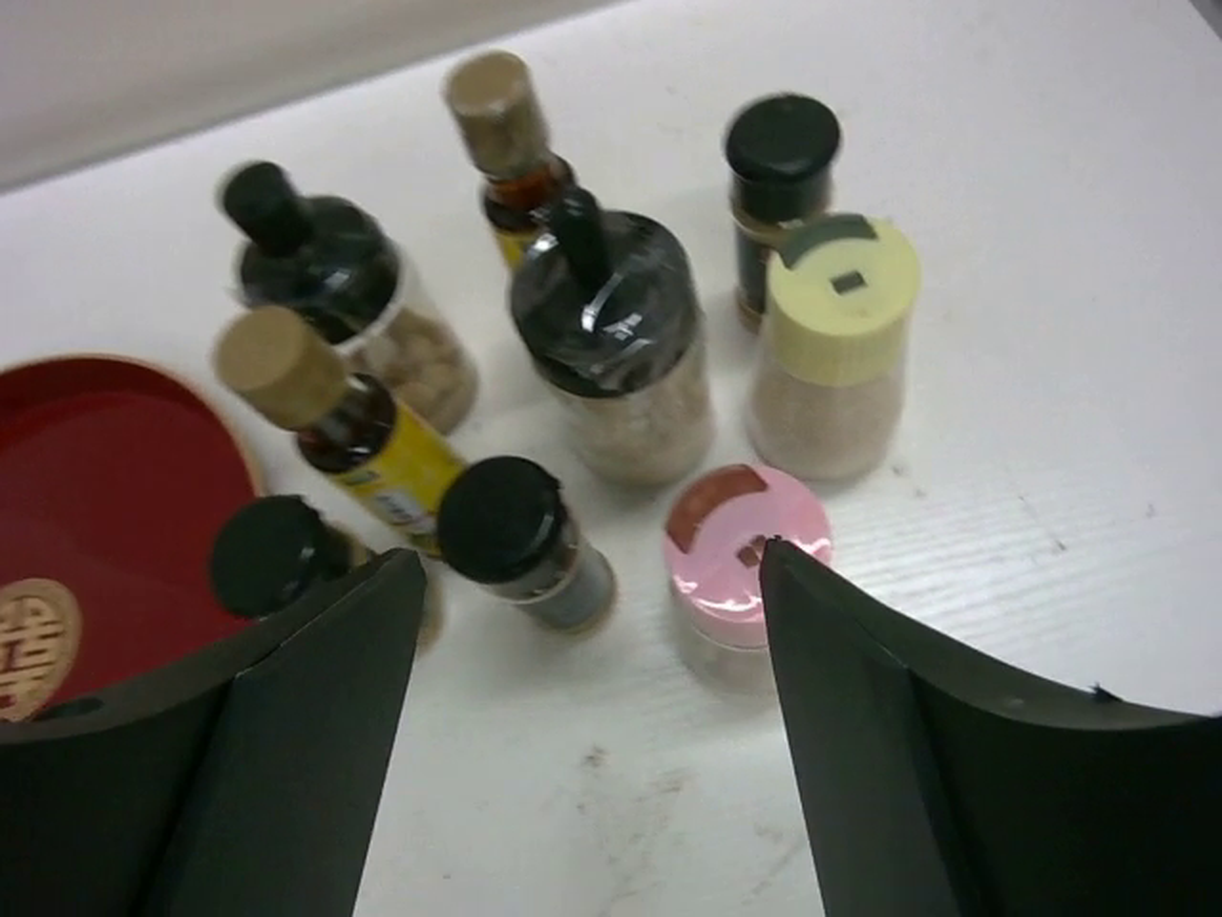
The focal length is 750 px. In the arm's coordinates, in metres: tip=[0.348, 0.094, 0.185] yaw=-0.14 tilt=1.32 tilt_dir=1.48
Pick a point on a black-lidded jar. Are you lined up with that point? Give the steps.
Black-lidded jar: pixel (783, 142)
Spot straight below the gripper: (687, 690)
Gap right in the image ≈ 0.055 m
Gap up in the image ≈ 0.167 m
Image right, in the arm's axes = (cos(yaw), sin(yaw)) = (cos(-0.14), sin(-0.14)) = (0.990, -0.140)
Image up, in the arm's axes = (-sin(yaw), cos(yaw)) = (0.140, 0.990)
Move = gap right × image right + gap up × image up = 0.055 × (0.990, -0.140) + 0.167 × (0.140, 0.990) = (0.078, 0.158) m
Target = tip + move = (0.348, 0.094) + (0.078, 0.158) = (0.426, 0.252) m
Distance to move = √(0.078² + 0.158²) = 0.176 m
Lined up (within 0.02 m)? 0.176 ≥ 0.02, so no
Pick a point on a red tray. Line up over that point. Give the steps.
Red tray: pixel (125, 472)
Spot straight below the gripper: (687, 690)
Gap right in the image ≈ -0.285 m
Gap up in the image ≈ 0.118 m
Image right, in the arm's axes = (cos(yaw), sin(yaw)) = (cos(-0.14), sin(-0.14)) = (0.990, -0.140)
Image up, in the arm's axes = (-sin(yaw), cos(yaw)) = (0.140, 0.990)
Move = gap right × image right + gap up × image up = -0.285 × (0.990, -0.140) + 0.118 × (0.140, 0.990) = (-0.266, 0.157) m
Target = tip + move = (0.348, 0.094) + (-0.266, 0.157) = (0.082, 0.251) m
Distance to move = √((-0.266)² + 0.157²) = 0.309 m
Lined up already (within 0.02 m)? 0.309 ≥ 0.02, so no
